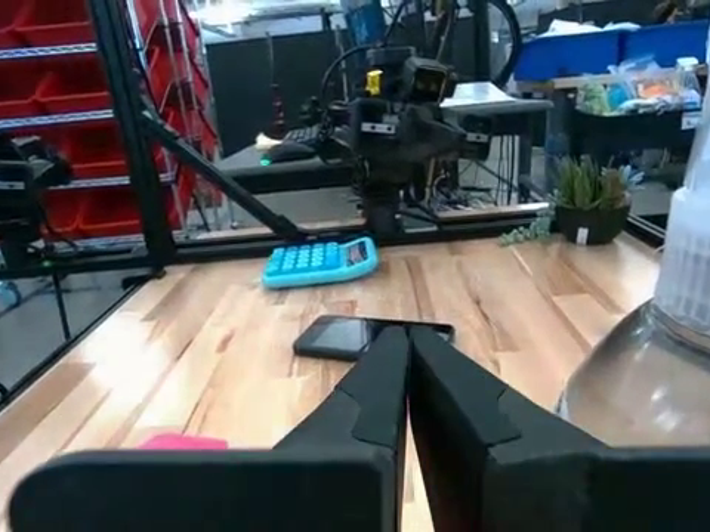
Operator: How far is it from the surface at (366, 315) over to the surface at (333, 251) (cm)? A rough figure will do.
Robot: roughly 17 cm
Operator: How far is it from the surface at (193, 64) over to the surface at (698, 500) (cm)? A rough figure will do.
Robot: roughly 385 cm
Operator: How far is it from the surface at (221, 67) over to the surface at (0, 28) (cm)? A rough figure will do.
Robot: roughly 147 cm
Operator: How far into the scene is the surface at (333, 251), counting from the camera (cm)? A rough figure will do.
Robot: roughly 71 cm
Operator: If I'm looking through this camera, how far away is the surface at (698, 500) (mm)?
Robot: roughly 34 mm
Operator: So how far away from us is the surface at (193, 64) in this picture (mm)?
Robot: roughly 3405 mm
